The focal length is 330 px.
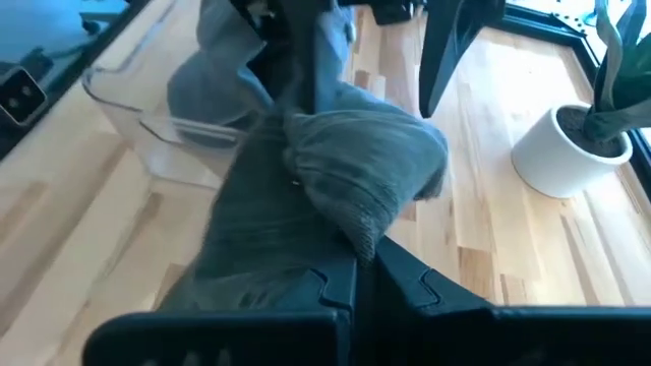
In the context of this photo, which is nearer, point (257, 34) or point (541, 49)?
point (257, 34)

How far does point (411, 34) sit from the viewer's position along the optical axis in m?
0.547

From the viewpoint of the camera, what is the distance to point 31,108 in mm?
319

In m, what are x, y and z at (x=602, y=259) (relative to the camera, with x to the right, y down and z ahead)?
(0.295, 0.082, 0.353)

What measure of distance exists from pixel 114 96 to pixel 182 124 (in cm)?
19.8

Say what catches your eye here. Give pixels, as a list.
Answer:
- hanging hat (304, 193)

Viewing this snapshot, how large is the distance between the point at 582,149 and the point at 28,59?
57.4cm

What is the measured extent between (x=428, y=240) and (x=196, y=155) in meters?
0.234

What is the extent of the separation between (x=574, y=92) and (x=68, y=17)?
29.37 inches

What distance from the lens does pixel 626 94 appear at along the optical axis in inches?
11.58

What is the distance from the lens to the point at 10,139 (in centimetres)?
31.3

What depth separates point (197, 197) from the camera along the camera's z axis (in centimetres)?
31.7

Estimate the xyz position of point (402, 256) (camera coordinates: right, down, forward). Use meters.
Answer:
(0.018, 0.018, 0.081)

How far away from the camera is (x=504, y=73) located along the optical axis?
52.5 cm

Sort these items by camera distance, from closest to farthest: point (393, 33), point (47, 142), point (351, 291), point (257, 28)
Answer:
point (351, 291)
point (257, 28)
point (47, 142)
point (393, 33)

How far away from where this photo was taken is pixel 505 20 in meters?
0.597

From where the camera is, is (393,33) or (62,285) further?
(393,33)

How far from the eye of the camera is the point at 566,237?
36.2 cm
